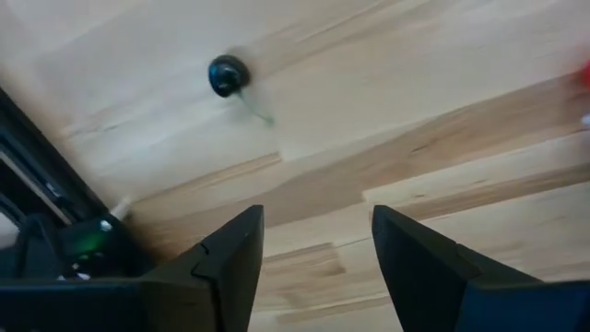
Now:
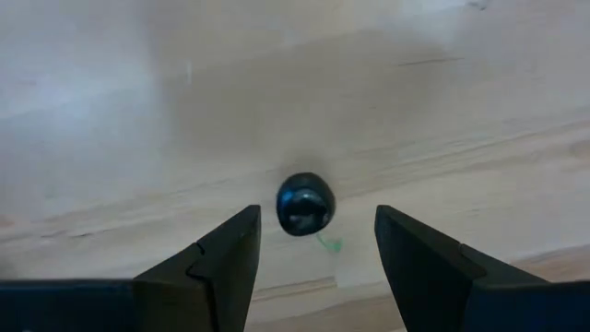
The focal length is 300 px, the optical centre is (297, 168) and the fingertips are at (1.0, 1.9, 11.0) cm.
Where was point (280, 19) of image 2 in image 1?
out of view
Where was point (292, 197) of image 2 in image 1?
[218, 70]
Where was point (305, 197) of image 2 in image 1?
[226, 69]
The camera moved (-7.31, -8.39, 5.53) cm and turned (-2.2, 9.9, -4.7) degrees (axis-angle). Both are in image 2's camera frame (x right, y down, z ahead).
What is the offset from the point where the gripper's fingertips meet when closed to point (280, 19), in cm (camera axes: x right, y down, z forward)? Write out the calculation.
Match in image 1: out of view, so can't triangulate
Depth ~ 9.6 cm
Right of the camera = (x - centre x) * depth / focal length = (280 - 297) * 9.6 / 300 = -0.5 cm
Down from the camera = (y - centre y) * depth / focal length = (19 - 168) * 9.6 / 300 = -4.8 cm
Offset = (right, down, depth) - fingertips = (-0.5, -4.8, 9.6) - (1.0, 1.9, 11.0) = (-1.5, -6.7, -1.4) cm
Is that point where the fingertips would close? no
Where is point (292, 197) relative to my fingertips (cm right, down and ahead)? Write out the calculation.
Match in image 1: (218, 70)
Lens distortion: small
Without the rotation = (218, 70) rotated by (2.2, -9.9, 4.7) degrees = (167, 42)
Disparity in y = 42 - 197 = -155 px
Pixels from centre = 42 - 168 = -126 px
Depth = (focal length * move down - pixels from centre * move ahead) / disparity = (300 * (-8.39) - (-126) * 5.53) / (-155) = (-2517 - (-696.78)) / (-155) = -1820.22 / (-155) = 11.7 cm
Right of the camera = (x - centre x) * depth / focal length = (292 - 297) * 11.7 / 300 = -0.2 cm
Down from the camera = (y - centre y) * depth / focal length = (197 - 168) * 11.7 / 300 = 1.1 cm
Offset = (right, down, depth) - fingertips = (-0.2, 1.1, 11.7) - (1.0, 1.9, 11.0) = (-1.2, -0.8, 0.7) cm
Is that point where the fingertips would close? maybe
